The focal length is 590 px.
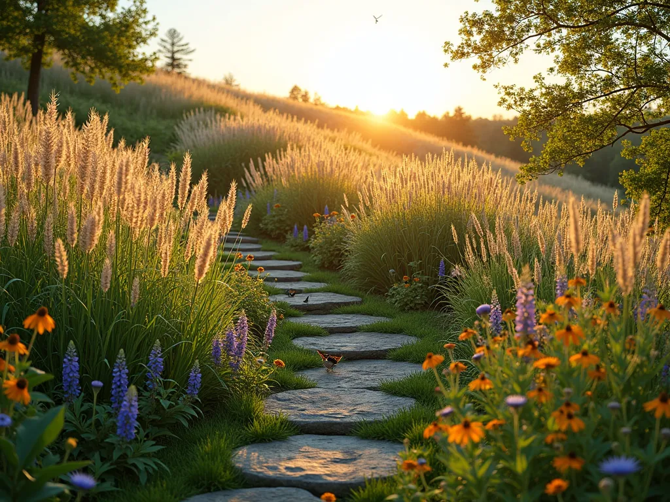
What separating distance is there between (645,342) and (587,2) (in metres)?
5.61

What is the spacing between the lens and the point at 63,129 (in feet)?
10.5

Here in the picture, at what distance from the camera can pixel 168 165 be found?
15000mm

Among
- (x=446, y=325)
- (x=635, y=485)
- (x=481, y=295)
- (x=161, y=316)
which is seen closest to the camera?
(x=635, y=485)

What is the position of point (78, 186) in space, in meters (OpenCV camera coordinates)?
(-1.25, -0.31, 2.85)

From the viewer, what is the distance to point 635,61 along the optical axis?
6.72m

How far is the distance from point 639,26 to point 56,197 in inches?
254

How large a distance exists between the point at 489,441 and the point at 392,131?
26.6m

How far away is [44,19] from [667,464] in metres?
15.2

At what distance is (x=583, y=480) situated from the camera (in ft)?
6.03

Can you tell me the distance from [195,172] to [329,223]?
6.25 metres

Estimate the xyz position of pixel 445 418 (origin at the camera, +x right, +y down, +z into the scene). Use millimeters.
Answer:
(363, 550, 1926)

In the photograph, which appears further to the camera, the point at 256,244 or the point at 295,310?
the point at 256,244

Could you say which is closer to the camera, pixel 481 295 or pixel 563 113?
pixel 481 295

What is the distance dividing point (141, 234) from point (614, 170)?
141 feet

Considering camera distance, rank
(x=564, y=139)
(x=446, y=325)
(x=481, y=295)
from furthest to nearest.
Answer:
(x=564, y=139) → (x=446, y=325) → (x=481, y=295)

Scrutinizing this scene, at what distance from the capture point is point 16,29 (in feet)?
44.5

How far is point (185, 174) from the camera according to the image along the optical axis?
3266mm

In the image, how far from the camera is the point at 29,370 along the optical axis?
2.01 m

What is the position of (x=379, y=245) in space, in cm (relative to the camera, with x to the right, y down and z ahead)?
(45, -6, 600)

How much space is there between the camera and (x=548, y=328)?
2525mm

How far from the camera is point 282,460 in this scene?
2.70m
